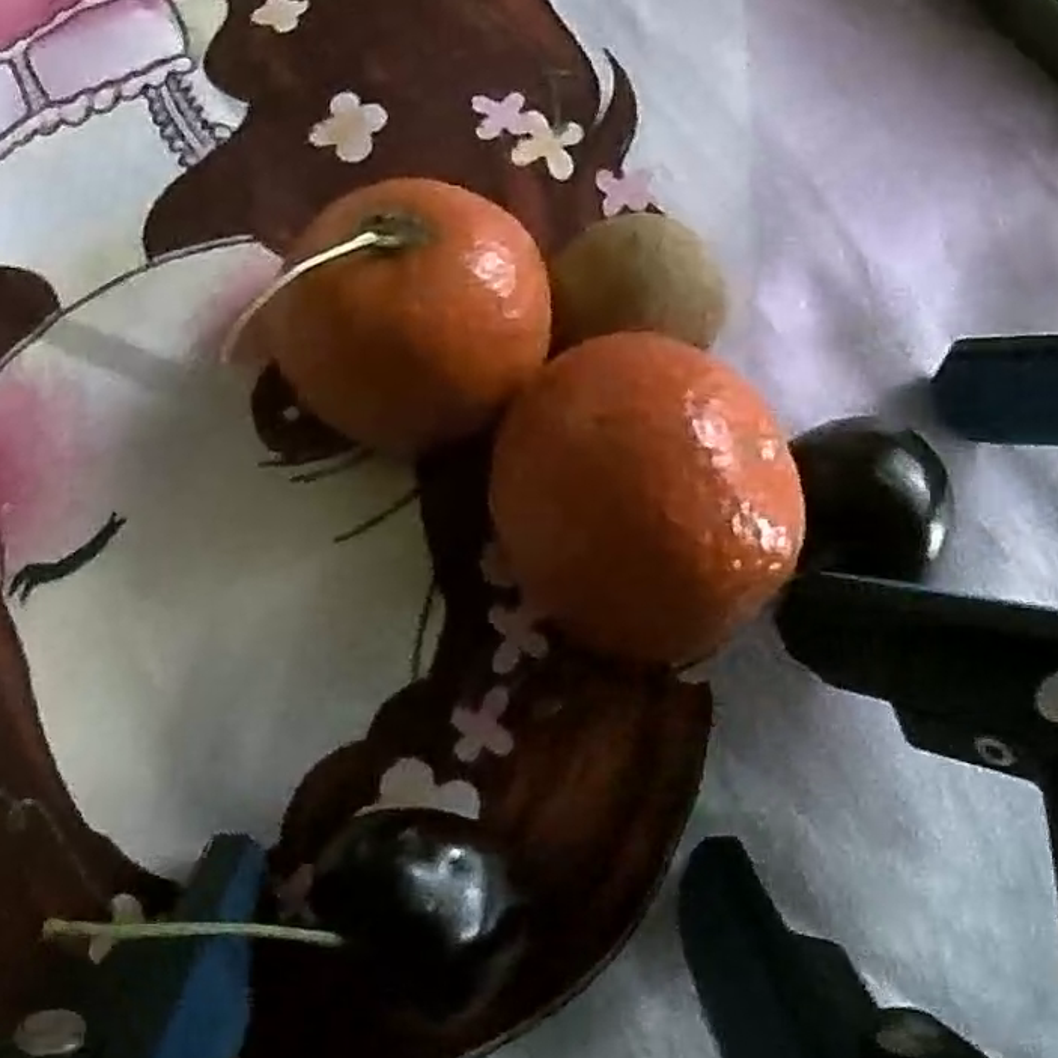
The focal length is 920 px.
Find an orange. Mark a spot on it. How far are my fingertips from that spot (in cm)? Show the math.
Where the fingertips would meet: at (466, 863), depth ≈ 13.1 cm
Orange: at (643, 480), depth ≈ 10.2 cm
Forward = object depth - fingertip depth = 10.2 - 13.1 = -2.9 cm
Right of the fingertips ≈ 2.0 cm
Down from the fingertips ≈ -5.1 cm
Straight-line distance = √(forward² + right² + down²) = √((-2.9)² + 2.0² + (-5.1)²) = 6.2 cm
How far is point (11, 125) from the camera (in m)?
0.131
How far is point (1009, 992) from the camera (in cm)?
12.4
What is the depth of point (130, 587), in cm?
12.5
